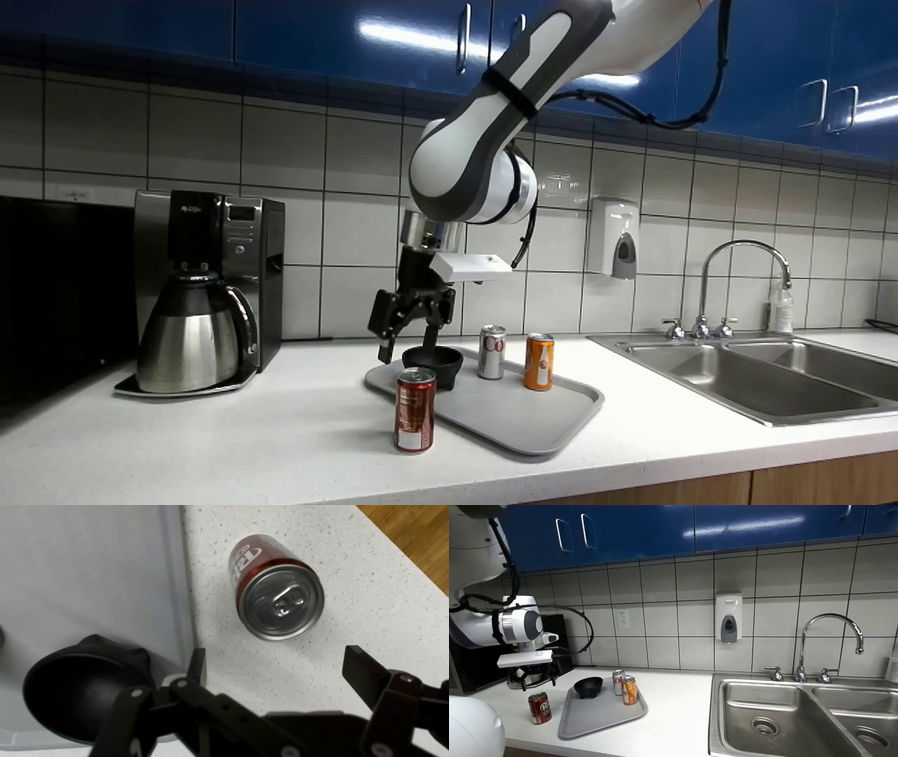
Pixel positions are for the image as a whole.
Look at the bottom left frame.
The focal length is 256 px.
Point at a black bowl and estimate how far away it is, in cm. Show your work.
Pixel: (81, 694)
Edges: (41, 723), (128, 647)
Span in pixels = √((128 - 41)² + (723 - 647)²) = 116 px
Actual span ≈ 11.5 cm
Distance from the camera = focal length · actual span / span in pixels = 256 · 11.5 / 116 = 25.4 cm
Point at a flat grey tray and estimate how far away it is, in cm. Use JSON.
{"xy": [105, 575], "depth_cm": 24.7}
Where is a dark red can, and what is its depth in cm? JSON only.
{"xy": [277, 592], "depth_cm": 16.3}
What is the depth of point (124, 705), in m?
0.098
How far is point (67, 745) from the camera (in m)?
0.351
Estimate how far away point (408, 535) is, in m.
1.056
